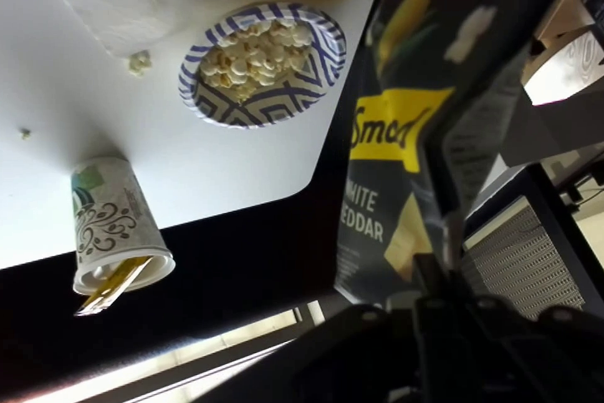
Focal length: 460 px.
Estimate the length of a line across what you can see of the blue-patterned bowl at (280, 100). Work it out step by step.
Real size: about 14.5 cm
Edge pixels: (180, 92), (344, 37)
Apparent size = sqrt((344 - 180)^2 + (92 - 37)^2) = 173 px
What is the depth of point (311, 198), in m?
1.178
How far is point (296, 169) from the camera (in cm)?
65.4
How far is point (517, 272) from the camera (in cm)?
88.6
